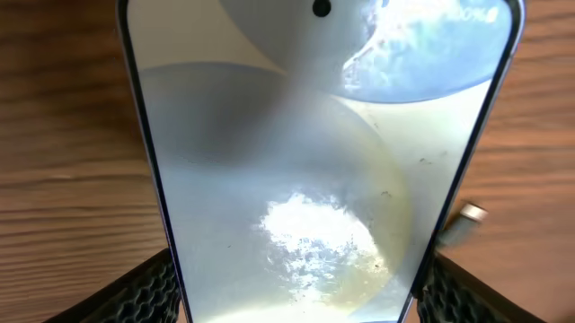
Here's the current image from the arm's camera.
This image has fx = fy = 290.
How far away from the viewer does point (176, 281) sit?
3 in
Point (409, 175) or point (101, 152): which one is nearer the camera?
point (409, 175)
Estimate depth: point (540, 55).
4 in
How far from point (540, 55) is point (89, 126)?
6 in
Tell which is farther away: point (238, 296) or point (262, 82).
point (238, 296)
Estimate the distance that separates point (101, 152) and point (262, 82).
3 in
